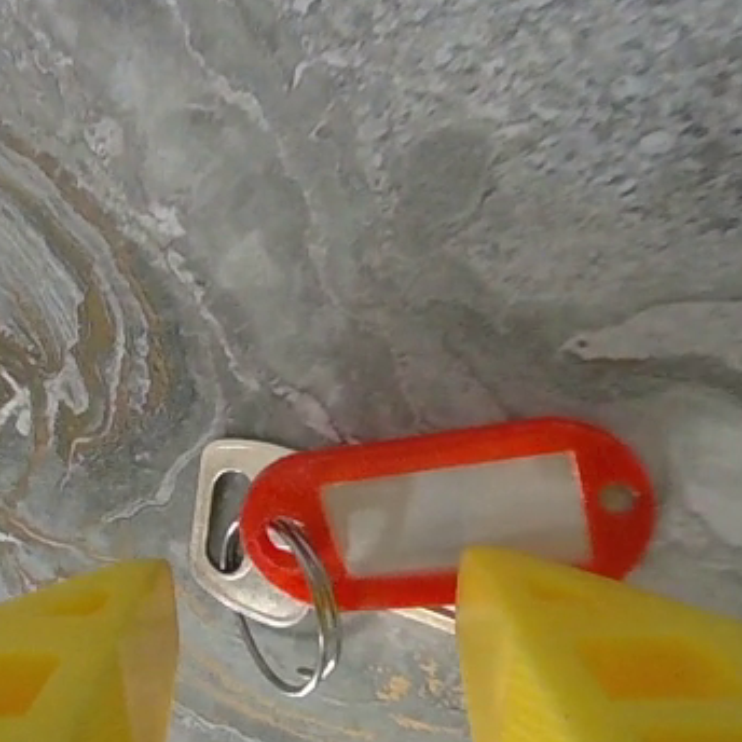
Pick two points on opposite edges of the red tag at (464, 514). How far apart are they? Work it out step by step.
Actual size ≈ 4.9 cm
Opposite edges: (245, 545), (653, 489)
Size in the image = √((653 − 245)² + (545 − 489)²) = 412 px
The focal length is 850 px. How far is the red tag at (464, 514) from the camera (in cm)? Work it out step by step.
Depth = focal length × actual size / size in the image = 850 × 4.9 / 412 = 10.1 cm
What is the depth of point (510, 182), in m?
0.096
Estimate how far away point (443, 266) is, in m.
0.100
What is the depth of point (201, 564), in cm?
12.1
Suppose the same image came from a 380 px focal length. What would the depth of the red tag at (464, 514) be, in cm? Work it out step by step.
Depth = focal length × actual size / size in the image = 380 × 4.9 / 412 = 4.5 cm
